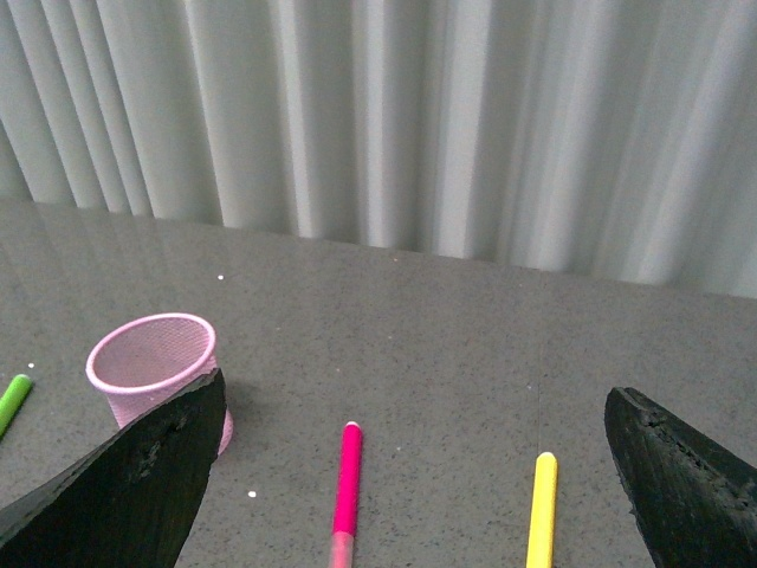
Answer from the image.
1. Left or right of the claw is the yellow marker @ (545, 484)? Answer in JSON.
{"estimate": "right"}
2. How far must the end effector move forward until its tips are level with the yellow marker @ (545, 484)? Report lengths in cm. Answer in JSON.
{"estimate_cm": 15.3}
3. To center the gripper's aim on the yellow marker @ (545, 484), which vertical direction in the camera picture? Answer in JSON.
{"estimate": "down"}
